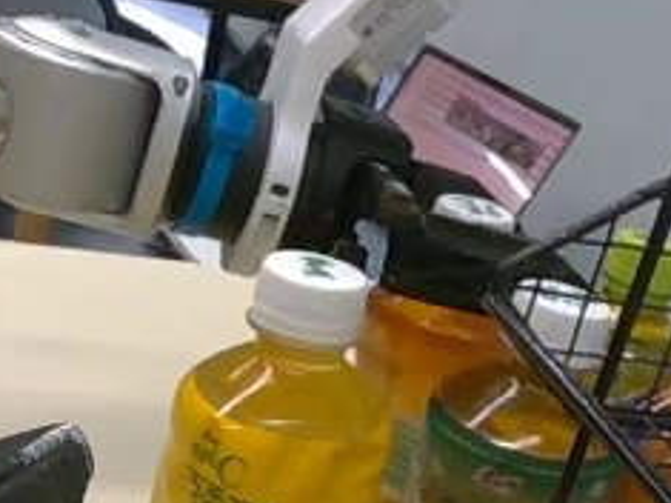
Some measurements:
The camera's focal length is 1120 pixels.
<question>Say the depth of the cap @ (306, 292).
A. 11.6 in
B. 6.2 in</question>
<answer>A.</answer>
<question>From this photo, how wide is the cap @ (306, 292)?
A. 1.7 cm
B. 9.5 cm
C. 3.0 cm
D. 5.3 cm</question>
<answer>C.</answer>
